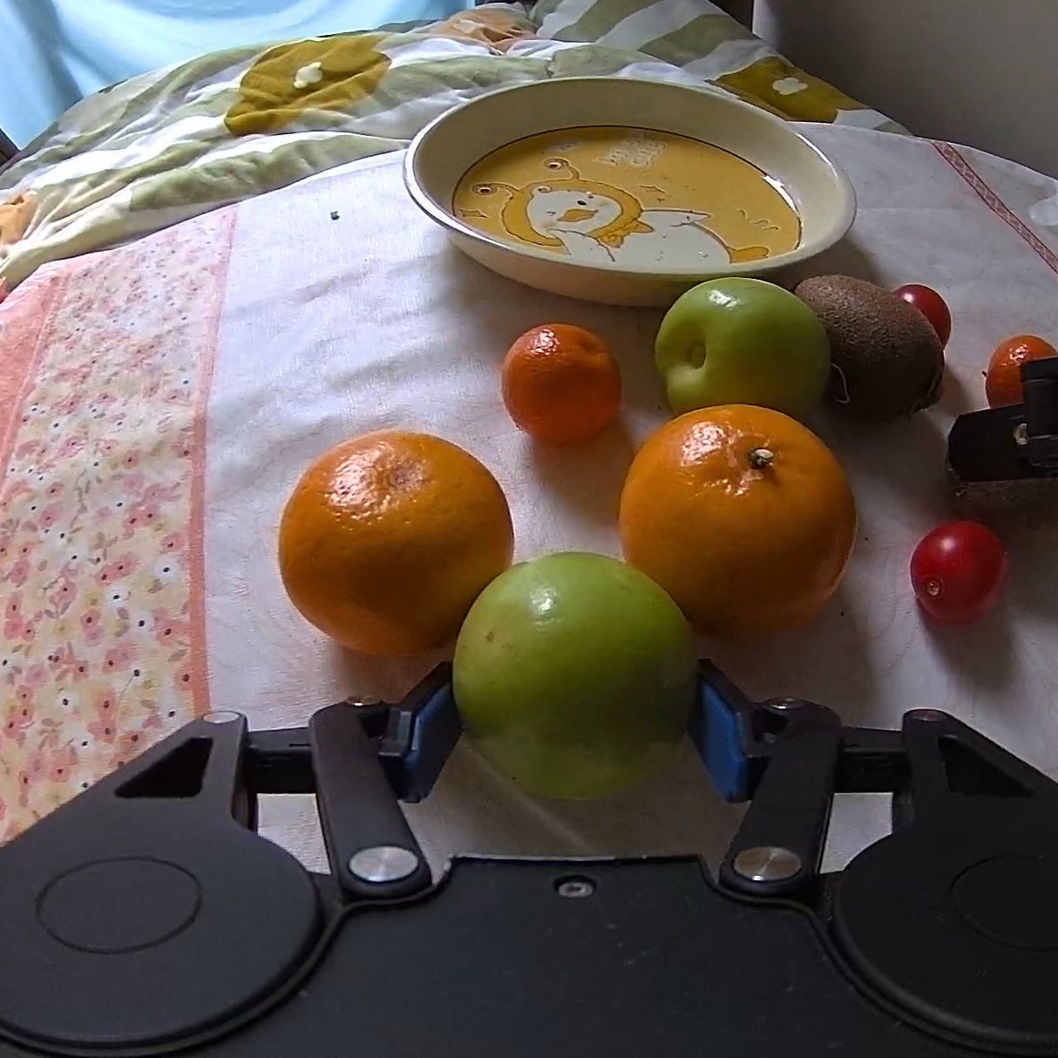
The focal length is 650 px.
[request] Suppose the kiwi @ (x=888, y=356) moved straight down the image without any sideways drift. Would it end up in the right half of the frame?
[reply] Yes
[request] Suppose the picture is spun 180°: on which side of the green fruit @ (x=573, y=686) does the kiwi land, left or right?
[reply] Left
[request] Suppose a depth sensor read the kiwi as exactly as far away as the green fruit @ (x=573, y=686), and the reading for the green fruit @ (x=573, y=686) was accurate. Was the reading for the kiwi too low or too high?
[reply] Too low
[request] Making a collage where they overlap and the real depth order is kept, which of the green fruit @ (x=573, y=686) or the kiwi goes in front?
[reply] The green fruit
